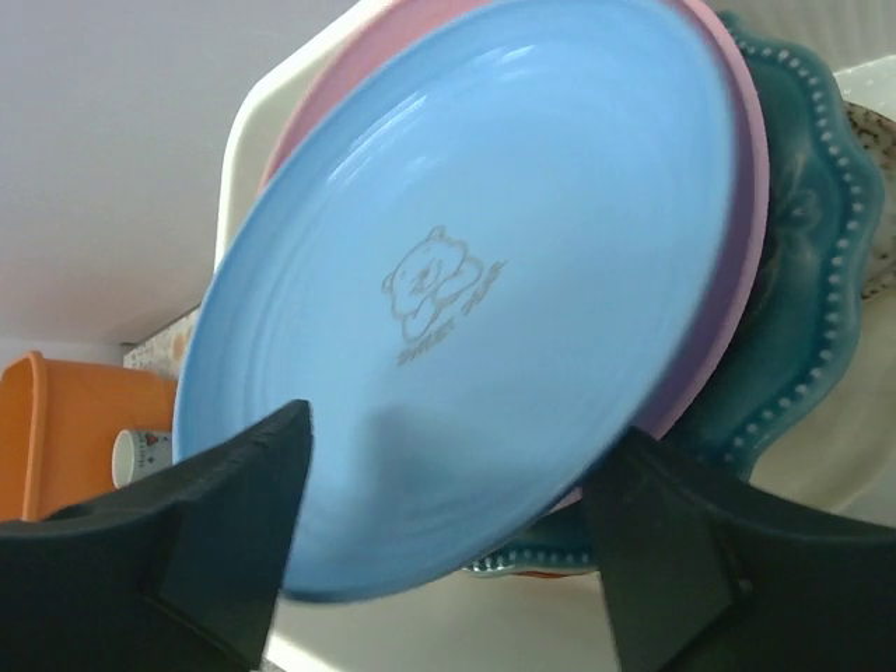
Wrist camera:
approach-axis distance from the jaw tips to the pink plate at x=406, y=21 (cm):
16
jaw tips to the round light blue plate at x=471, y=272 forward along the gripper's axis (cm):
5
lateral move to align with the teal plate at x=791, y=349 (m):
right: 0.08
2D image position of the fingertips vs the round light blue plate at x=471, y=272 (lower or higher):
lower
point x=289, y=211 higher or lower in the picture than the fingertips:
higher
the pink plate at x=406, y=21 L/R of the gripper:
left
